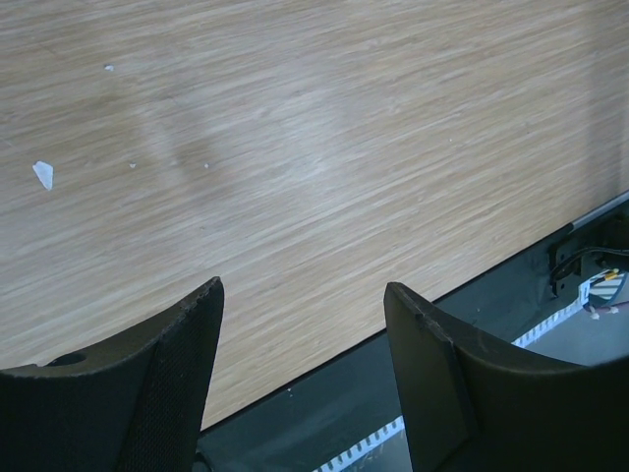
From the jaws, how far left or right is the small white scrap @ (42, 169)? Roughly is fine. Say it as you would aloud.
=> Left by fifteen centimetres.
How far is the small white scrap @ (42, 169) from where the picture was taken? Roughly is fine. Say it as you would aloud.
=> Twenty-two centimetres.
